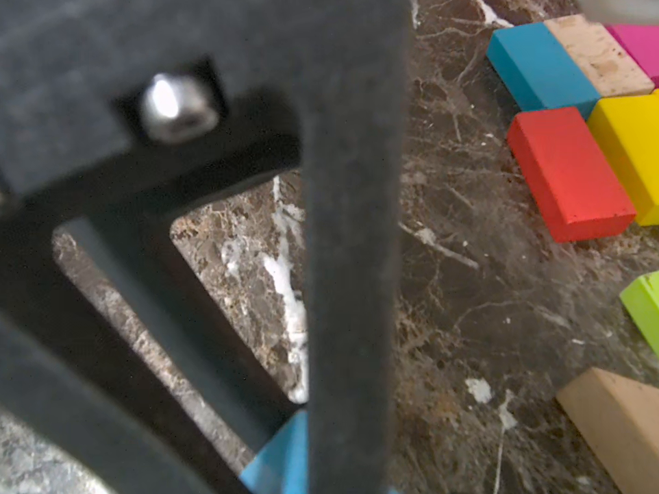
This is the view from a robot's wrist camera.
(1) Quick check: width of the blue brick located at <540, 72>, in cm?
Solution: 3.5
